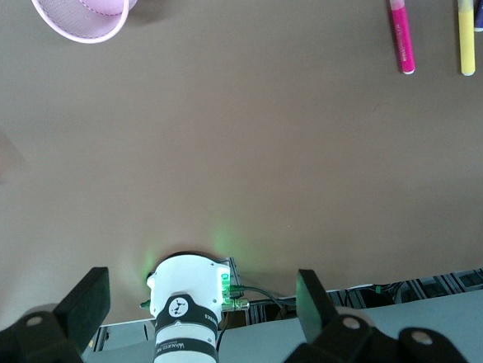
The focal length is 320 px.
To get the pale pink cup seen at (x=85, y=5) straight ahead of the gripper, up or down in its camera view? up
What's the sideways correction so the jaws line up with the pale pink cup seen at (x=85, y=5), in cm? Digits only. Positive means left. 15.3
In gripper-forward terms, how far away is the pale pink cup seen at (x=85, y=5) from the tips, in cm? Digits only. 23.1
